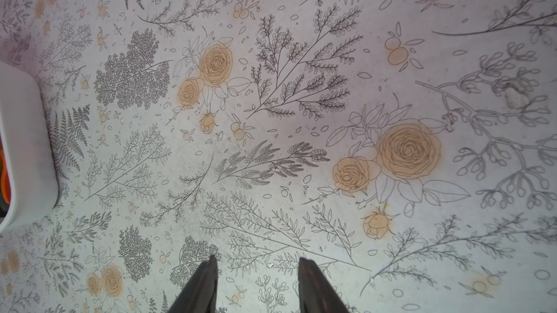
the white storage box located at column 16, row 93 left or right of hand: left
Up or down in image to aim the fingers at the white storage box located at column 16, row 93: up
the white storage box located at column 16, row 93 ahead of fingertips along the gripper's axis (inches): 9.6
